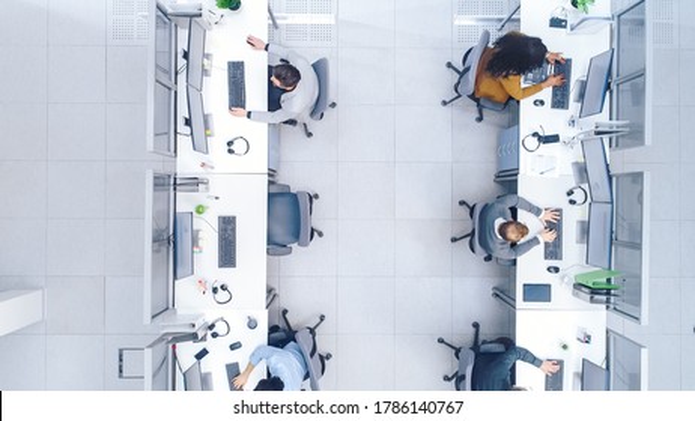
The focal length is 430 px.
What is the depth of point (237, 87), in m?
3.148
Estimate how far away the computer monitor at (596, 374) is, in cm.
302.0
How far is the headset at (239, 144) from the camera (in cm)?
316.8
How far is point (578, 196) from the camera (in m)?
3.146
